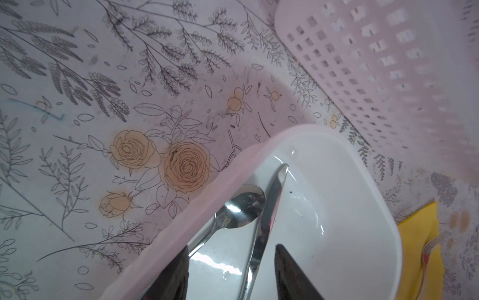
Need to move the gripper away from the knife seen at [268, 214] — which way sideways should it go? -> left
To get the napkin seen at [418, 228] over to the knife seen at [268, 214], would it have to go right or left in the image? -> left
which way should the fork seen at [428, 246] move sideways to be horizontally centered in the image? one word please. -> left
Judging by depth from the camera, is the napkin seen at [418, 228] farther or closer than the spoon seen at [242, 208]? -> farther
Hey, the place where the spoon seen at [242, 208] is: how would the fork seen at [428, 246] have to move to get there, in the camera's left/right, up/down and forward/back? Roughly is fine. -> left 298 mm, then up 88 mm, then back 120 mm
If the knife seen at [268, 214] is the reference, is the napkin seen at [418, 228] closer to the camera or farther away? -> farther
